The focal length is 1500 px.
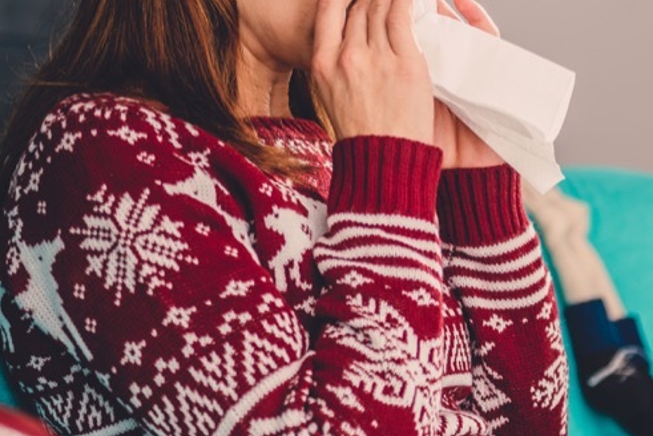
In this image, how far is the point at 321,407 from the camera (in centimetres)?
98

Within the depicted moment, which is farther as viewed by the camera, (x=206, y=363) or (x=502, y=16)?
(x=502, y=16)

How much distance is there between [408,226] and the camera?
3.50 feet

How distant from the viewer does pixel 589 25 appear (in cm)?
356

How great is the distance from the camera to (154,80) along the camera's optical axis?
1.20 metres

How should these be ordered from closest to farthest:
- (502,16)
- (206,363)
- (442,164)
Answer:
(206,363) < (442,164) < (502,16)

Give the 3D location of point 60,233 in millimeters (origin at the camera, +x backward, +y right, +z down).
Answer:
(-1032, -179, 10)

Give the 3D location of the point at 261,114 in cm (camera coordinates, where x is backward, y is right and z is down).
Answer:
(-133, -6, -9)

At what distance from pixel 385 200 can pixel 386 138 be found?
0.05 metres

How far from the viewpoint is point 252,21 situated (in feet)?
4.16

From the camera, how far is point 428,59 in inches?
49.4

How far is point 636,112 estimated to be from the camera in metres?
3.53

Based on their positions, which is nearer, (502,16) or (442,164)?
(442,164)

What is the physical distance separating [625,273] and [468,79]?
2.35 ft

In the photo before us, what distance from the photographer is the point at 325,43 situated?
118 cm

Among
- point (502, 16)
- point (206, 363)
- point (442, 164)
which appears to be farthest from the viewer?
point (502, 16)

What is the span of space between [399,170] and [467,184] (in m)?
0.21

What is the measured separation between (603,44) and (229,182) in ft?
8.45

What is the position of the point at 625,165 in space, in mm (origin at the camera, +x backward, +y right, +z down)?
(-3559, 718, -125)

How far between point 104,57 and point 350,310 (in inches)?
13.7

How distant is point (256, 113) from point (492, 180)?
0.22 meters

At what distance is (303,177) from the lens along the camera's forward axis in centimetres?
120
